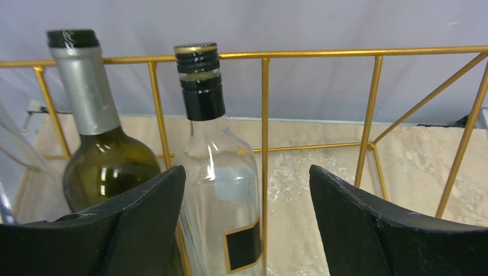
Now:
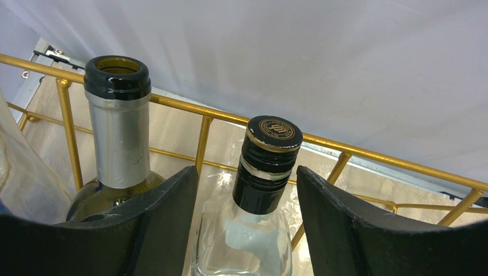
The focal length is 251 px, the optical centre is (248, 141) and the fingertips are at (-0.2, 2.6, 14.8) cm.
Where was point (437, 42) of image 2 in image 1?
out of view
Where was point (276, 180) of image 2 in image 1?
[207, 79]
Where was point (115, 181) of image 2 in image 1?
[90, 127]
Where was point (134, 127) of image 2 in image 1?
[94, 73]
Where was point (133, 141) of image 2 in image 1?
[97, 88]
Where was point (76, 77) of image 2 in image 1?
[49, 62]
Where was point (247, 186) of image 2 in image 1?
[186, 93]
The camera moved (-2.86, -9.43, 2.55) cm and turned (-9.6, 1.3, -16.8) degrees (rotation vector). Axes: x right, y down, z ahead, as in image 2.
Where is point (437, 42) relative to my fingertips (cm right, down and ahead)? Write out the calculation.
In image 1: out of view, so can't triangulate
Depth ~ 15.8 cm
Right of the camera ~ 12.1 cm
Down from the camera ~ -6.4 cm
Offset = (right, down, depth) - fingertips = (12.1, -6.4, 15.8) - (-0.2, 2.6, 14.8) = (12.3, -9.0, 1.0) cm
Between the fingers? no
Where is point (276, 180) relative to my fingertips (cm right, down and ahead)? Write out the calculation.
In image 1: (207, 79)
Lens distortion: small
Corrected for the turn = (207, 79) rotated by (9.6, -1.3, 16.8) degrees = (226, 21)
Disparity in y = 21 - 180 = -159 px
Pixels from centre = 21 - 141 = -120 px
Depth = (focal length * move down - pixels from centre * move ahead) / disparity = (251 * (-9.43) - (-120) * 2.55) / (-159) = (-2366.93 - (-306)) / (-159) = -2060.93 / (-159) = 13.0 cm
Right of the camera = (x - centre x) * depth / focal length = (276 - 248) * 13.0 / 251 = 1.5 cm
Down from the camera = (y - centre y) * depth / focal length = (180 - 141) * 13.0 / 251 = 2.0 cm
Offset = (right, down, depth) - fingertips = (1.5, 2.0, 13.0) - (-0.2, 2.6, 14.8) = (1.7, -0.6, -1.8) cm
Between the fingers? maybe
